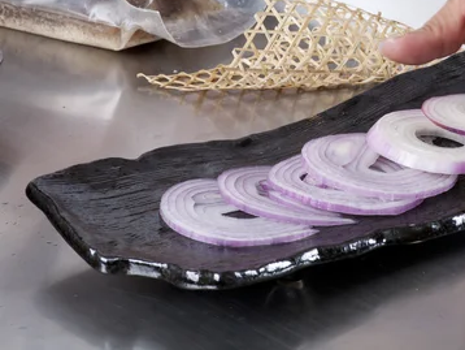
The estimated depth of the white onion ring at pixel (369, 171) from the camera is ninety-two centimetres.
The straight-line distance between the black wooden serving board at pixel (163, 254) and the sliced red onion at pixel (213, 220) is three centimetres.
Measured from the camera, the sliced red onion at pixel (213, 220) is eighty-eight centimetres away.
